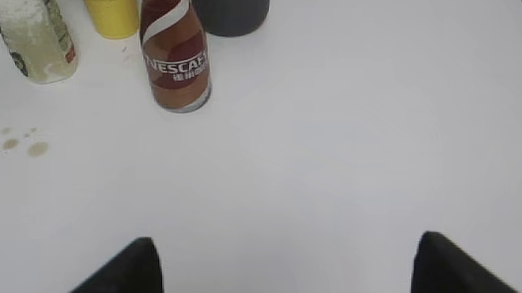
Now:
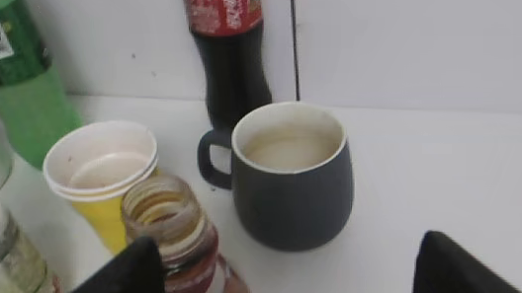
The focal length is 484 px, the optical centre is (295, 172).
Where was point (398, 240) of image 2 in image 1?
[299, 32]
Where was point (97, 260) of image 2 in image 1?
[93, 40]
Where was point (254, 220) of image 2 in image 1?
[203, 10]
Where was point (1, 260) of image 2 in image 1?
[46, 5]
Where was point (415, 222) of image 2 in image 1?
[311, 23]
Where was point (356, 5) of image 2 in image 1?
out of view
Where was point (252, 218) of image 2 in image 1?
[201, 8]
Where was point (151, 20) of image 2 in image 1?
out of view
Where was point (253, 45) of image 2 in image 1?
out of view
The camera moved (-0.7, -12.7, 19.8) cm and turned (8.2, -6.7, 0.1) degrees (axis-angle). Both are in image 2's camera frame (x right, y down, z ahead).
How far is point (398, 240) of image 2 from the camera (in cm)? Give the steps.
Same point in image 1: (299, 32)
Lens distortion: small
Corrected for the turn = (299, 32) rotated by (-8.2, 6.7, -0.1) degrees = (355, 104)
Parallax in y = 104 - 240 = -136 px
Pixels from centre = 104 - 172 = -68 px
Depth = (focal length * move down - pixels from centre * move ahead) / parallax = (484 * (-12.7) - (-68) * 19.8) / (-136) = (-6146.8 - (-1346.4)) / (-136) = -4800.4 / (-136) = 35.3 cm
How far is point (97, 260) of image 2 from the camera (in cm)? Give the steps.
Same point in image 1: (93, 40)
Lens distortion: small
Corrected for the turn = (93, 40) rotated by (-8.2, 6.7, -0.1) degrees = (161, 116)
Parallax in y = 116 - 260 = -144 px
Pixels from centre = 116 - 172 = -56 px
Depth = (focal length * move down - pixels from centre * move ahead) / parallax = (484 * (-12.7) - (-56) * 19.8) / (-144) = (-6146.8 - (-1108.8)) / (-144) = -5038 / (-144) = 35.0 cm
